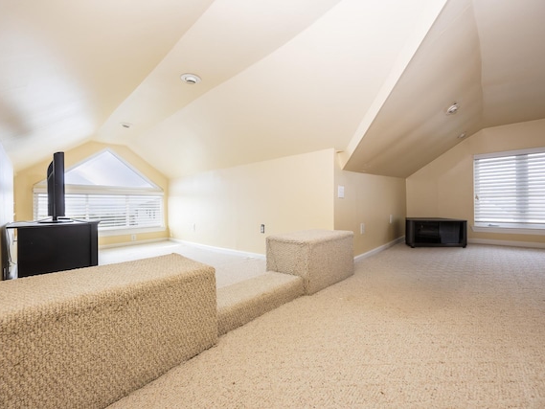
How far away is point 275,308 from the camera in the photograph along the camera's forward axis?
1.64m

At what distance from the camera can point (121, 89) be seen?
2044 mm

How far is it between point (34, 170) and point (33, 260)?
295 centimetres

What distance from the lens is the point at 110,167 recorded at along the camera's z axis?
455 centimetres

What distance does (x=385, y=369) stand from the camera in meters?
1.06

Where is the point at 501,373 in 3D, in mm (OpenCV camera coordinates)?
(921, 681, 1043)

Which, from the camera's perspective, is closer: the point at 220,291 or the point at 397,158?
the point at 220,291

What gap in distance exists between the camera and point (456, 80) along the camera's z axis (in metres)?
2.32

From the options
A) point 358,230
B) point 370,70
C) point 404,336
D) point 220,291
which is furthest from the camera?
point 358,230

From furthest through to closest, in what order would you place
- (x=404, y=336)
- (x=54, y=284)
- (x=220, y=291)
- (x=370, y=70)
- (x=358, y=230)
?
(x=358, y=230)
(x=370, y=70)
(x=220, y=291)
(x=404, y=336)
(x=54, y=284)

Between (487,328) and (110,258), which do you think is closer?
(487,328)

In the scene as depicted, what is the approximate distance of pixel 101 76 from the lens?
164 cm

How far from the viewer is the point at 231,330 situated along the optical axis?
1.35m

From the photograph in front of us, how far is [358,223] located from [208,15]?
2.66 meters

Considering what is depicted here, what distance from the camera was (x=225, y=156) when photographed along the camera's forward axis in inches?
143

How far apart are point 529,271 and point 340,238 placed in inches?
76.8

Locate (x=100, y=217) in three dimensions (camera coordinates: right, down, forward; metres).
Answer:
(-3.11, 0.24, 4.36)

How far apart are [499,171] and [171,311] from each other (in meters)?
5.02

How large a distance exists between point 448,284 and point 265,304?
63.6 inches

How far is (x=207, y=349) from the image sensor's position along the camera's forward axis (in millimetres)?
1154

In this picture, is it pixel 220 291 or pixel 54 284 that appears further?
pixel 220 291

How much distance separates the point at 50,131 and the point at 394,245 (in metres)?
4.69

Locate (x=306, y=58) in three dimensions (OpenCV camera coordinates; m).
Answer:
(0.24, -1.08, 1.86)
